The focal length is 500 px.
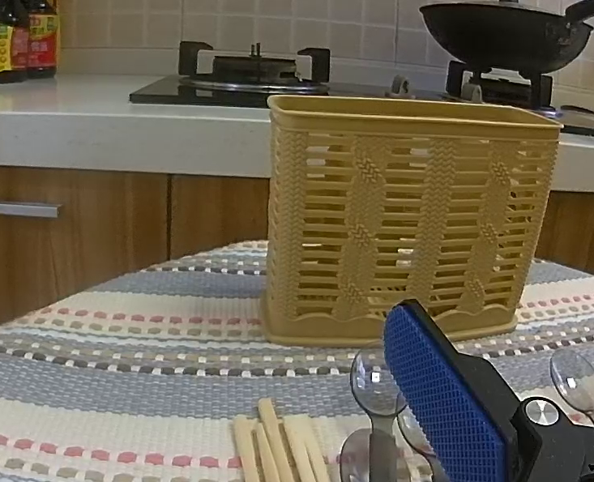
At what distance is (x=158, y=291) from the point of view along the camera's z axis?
13.90 inches

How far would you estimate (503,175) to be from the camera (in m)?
0.28

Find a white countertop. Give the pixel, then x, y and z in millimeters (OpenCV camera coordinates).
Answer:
(23, 113), at (-237, -109, 379)

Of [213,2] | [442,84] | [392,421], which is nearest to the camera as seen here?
[392,421]

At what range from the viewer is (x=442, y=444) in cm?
9.0

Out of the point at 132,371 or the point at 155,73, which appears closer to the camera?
the point at 132,371

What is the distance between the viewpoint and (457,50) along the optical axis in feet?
2.43

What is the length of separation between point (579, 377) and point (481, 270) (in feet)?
0.34

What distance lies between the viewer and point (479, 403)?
8.2cm

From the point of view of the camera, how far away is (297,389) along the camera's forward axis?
0.27 metres

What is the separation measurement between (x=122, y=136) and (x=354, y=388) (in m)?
0.28

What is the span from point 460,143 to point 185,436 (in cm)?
21.1

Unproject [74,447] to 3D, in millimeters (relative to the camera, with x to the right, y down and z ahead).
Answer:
(-101, 104, 209)

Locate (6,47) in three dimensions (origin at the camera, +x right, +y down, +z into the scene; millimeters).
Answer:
(-442, -295, 630)

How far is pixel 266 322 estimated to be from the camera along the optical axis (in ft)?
1.05

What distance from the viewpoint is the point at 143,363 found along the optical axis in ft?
0.92

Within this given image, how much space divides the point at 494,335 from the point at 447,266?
0.249 ft

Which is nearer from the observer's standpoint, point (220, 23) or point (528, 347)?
point (528, 347)
